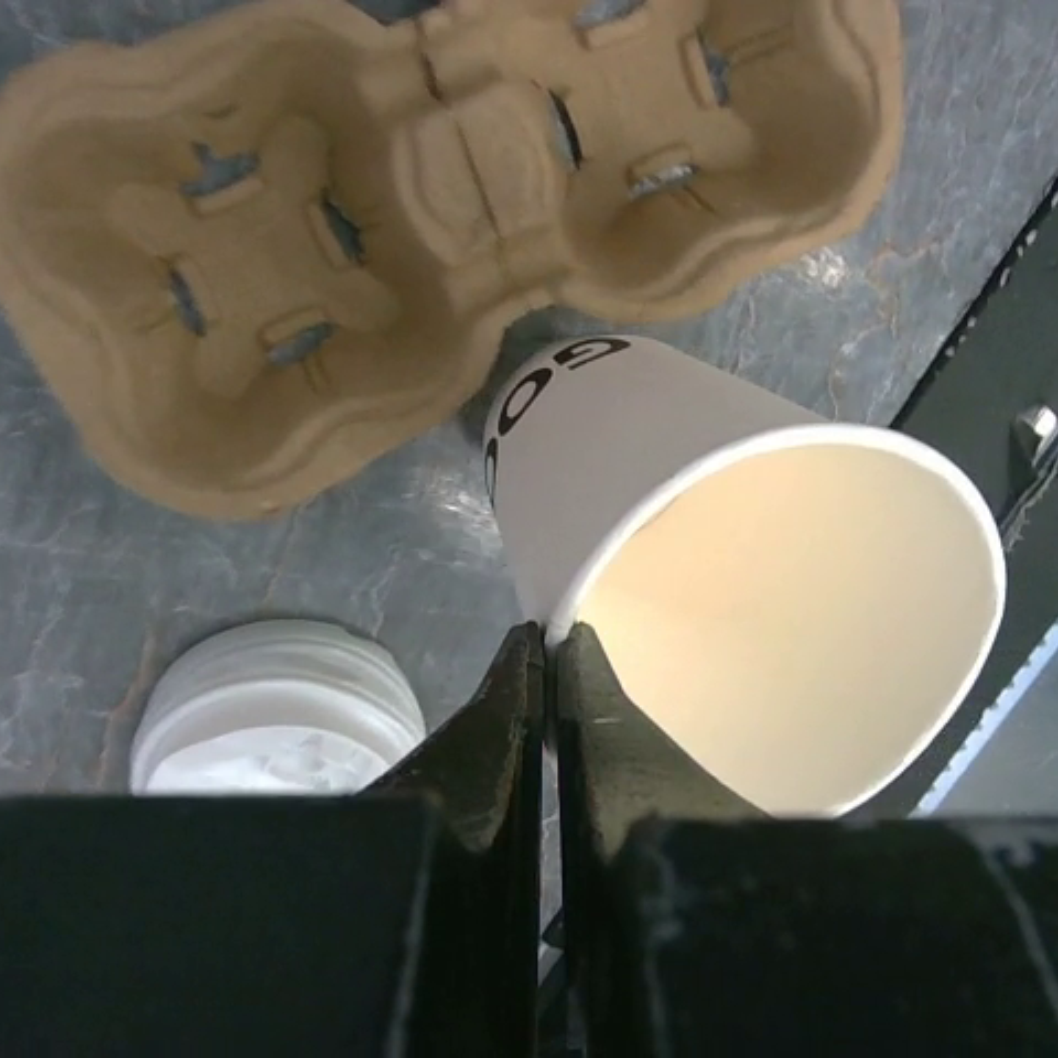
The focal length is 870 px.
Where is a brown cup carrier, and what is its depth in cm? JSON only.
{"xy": [265, 230], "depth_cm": 22.8}
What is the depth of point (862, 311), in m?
0.281
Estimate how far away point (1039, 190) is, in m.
0.281
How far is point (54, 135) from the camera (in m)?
0.175
